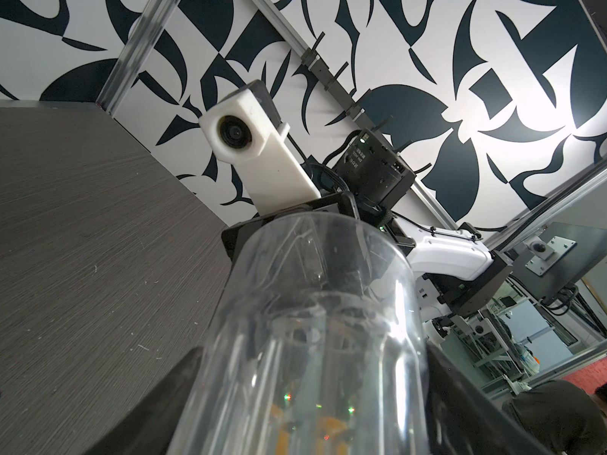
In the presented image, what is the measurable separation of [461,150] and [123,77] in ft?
2.972

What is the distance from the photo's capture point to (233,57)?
0.645 meters

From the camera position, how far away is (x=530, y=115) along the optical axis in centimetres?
59.1

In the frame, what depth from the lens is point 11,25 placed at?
0.426m

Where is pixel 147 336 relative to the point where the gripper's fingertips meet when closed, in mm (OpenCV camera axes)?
(-242, 109, 302)

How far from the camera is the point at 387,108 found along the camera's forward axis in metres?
0.630

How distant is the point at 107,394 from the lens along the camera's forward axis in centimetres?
32.6

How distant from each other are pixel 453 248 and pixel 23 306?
0.543m

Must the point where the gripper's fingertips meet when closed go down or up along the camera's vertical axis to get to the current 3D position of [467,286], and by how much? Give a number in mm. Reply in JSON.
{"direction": "down", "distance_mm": 34}

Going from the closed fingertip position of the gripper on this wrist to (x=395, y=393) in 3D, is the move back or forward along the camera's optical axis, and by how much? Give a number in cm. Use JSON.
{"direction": "back", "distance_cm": 3.2}

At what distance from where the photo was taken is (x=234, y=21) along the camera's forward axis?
61.5cm

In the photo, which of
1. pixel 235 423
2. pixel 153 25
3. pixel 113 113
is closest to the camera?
pixel 235 423

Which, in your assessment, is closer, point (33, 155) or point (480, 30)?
point (33, 155)

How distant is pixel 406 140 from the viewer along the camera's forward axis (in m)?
0.651

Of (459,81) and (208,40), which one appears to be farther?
(208,40)

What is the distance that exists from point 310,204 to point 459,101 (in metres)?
0.634

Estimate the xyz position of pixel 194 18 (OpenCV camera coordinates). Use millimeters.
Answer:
(-272, -489, 623)

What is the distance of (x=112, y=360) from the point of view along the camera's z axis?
0.350 meters

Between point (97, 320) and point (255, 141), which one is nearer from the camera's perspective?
point (255, 141)

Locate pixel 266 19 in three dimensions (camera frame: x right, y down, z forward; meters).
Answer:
(-0.090, -0.476, 0.604)

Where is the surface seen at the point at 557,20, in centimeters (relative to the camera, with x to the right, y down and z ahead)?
(54.9, -41.9, 51.8)

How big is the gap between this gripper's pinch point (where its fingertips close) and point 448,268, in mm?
317

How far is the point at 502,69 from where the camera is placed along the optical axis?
56.5cm

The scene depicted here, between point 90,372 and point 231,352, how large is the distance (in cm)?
38.7

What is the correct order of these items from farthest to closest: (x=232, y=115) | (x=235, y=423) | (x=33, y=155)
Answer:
(x=33, y=155) > (x=232, y=115) > (x=235, y=423)

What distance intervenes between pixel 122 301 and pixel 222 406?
1.443 feet

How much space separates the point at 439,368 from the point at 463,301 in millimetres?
375
